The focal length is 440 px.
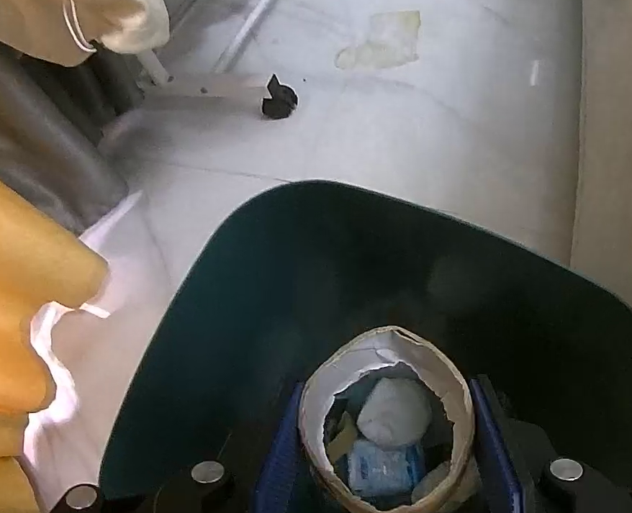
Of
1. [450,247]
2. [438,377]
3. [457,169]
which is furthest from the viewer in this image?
[457,169]

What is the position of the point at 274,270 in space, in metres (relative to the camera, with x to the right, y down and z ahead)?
(-0.023, 0.008, 0.248)

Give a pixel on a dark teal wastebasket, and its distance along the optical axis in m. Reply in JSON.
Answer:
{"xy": [215, 291], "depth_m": 0.221}

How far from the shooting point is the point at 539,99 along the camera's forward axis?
1.652ft

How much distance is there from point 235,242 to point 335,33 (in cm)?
56.2

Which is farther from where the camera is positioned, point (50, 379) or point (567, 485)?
point (50, 379)

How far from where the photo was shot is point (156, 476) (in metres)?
0.209

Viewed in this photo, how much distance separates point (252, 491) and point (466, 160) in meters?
0.493

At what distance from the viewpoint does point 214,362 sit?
0.239 meters

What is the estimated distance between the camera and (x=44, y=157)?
1.594 feet

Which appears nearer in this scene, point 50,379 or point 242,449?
point 242,449

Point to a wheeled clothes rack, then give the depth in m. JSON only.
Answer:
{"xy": [244, 93], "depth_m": 0.573}

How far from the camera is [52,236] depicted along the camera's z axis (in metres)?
0.495

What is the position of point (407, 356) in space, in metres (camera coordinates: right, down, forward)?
(0.025, 0.028, 0.117)

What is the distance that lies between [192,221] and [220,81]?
0.201 meters

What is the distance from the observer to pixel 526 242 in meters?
0.443

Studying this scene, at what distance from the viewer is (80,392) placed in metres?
0.543

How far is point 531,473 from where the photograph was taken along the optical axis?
0.069 metres

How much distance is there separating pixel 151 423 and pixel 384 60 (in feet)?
1.870

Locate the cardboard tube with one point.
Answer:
(388, 506)
